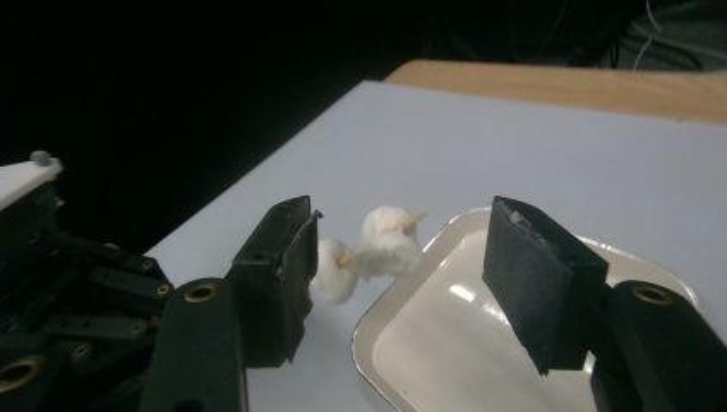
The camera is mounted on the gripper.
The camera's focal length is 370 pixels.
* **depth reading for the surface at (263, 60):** 37 in
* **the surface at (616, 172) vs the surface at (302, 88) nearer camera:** The surface at (616, 172)
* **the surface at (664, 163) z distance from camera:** 11 in
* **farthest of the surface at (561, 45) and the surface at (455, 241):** The surface at (561, 45)
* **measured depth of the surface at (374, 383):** 9 in
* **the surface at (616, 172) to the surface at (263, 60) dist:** 34 in
